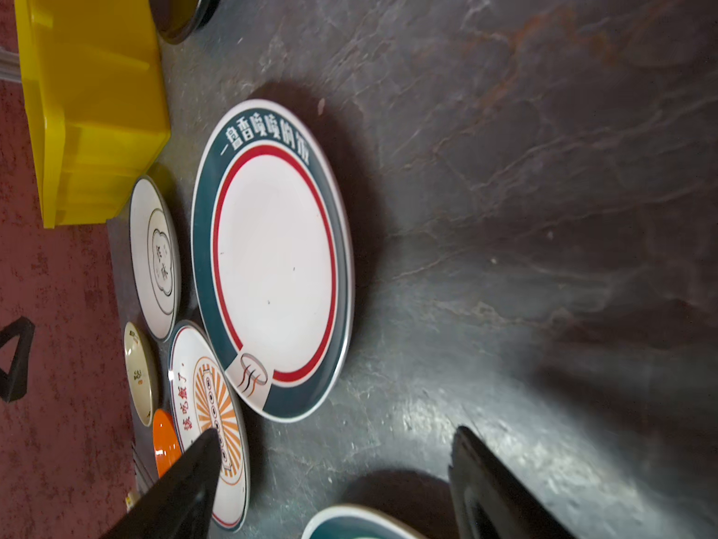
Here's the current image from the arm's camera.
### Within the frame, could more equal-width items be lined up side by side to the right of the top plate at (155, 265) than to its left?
yes

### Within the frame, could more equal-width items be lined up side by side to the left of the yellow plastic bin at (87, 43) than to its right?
no

